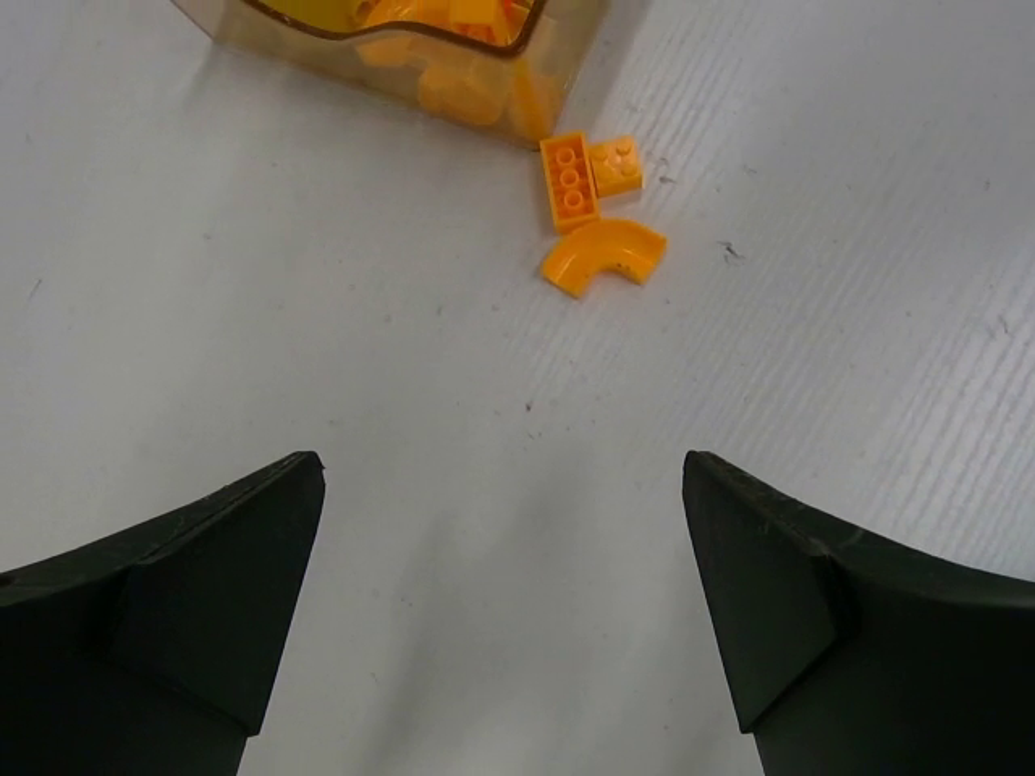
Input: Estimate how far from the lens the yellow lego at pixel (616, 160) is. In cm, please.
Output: Around 21.7 cm.
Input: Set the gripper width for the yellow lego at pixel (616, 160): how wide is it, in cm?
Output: Around 1.5 cm.
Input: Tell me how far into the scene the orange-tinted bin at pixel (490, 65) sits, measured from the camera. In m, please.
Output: Around 0.177 m.
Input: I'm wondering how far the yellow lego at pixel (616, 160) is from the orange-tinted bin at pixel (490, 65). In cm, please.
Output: Around 5.9 cm.
